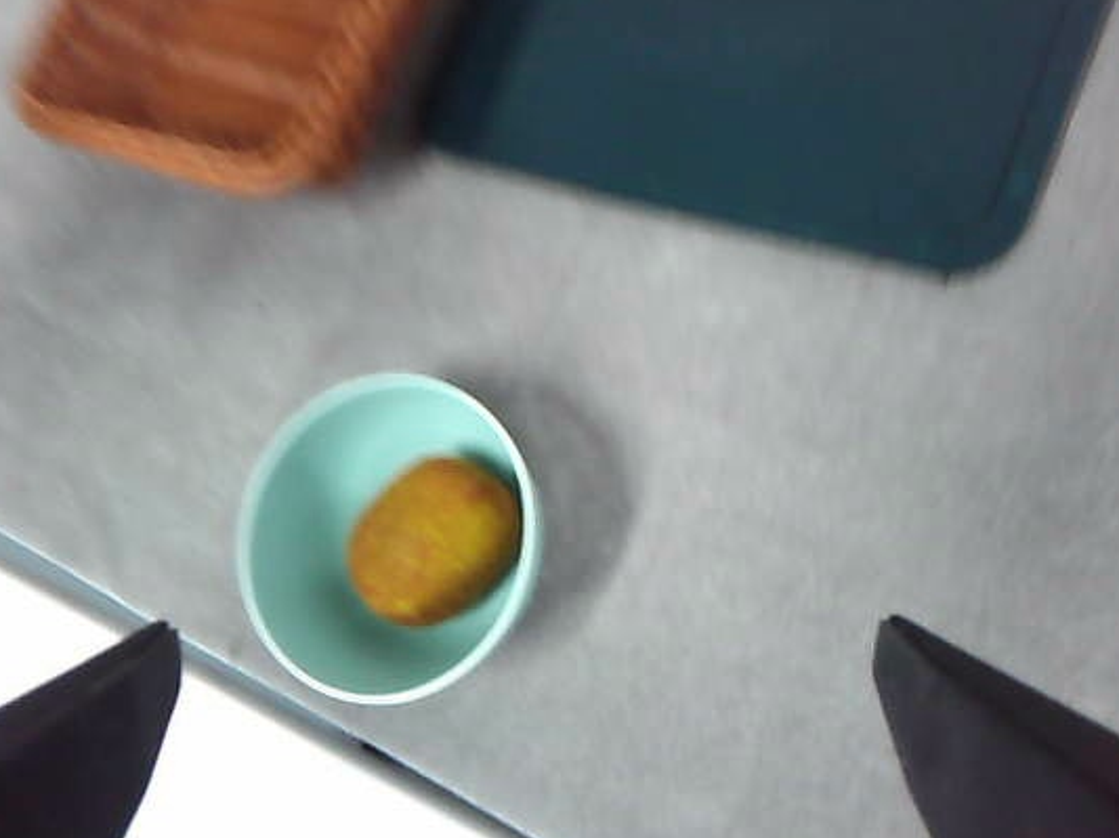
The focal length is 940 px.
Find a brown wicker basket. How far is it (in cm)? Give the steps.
Position in the image: (240, 47)
Edges: (22, 58), (404, 58)
Span in the image = 404 - 22 = 382 px
Physical span: about 18.8 cm
Distance = focal length * physical span / span in the image = 940 * 18.8 / 382 = 46.3 cm
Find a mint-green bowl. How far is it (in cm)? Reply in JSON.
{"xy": [290, 553], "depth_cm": 37.7}
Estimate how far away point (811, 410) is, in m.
0.358
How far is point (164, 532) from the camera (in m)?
0.443
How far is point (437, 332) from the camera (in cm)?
42.0
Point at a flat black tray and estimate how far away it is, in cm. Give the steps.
Position in the image: (784, 68)
Edges: (427, 97), (1075, 97)
Span in the image = 1075 - 427 = 648 px
Physical span: about 26.9 cm
Distance = focal length * physical span / span in the image = 940 * 26.9 / 648 = 39.0 cm
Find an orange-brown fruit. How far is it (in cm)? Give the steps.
Position in the image: (437, 538)
Edges: (369, 606), (499, 477)
Span in the image = sqrt((499 - 369)^2 + (606 - 477)^2) = 183 px
Physical span: about 6.8 cm
Distance = focal length * physical span / span in the image = 940 * 6.8 / 183 = 34.9 cm
